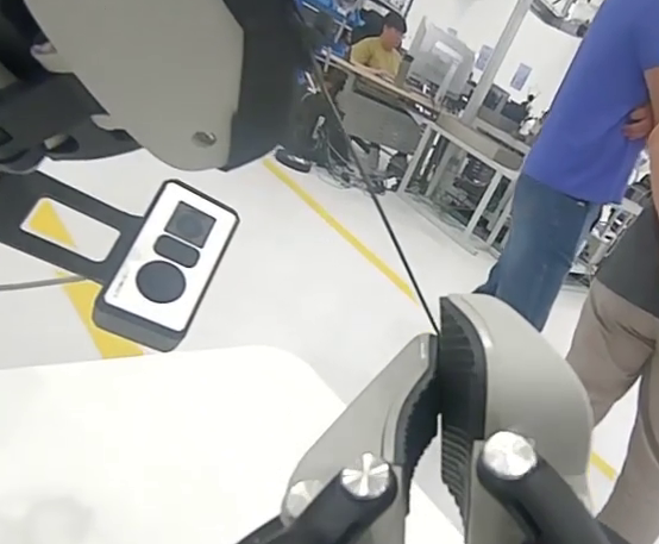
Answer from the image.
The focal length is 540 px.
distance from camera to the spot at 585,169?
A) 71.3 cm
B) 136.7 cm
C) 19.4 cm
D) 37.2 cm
B

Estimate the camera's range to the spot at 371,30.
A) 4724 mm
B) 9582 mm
A

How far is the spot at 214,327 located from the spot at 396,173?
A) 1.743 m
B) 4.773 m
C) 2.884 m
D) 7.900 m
C

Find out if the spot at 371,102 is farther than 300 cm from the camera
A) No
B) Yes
B

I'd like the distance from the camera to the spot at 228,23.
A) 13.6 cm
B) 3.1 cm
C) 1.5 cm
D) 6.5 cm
A

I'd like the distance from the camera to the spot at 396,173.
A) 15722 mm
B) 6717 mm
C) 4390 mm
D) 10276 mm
C

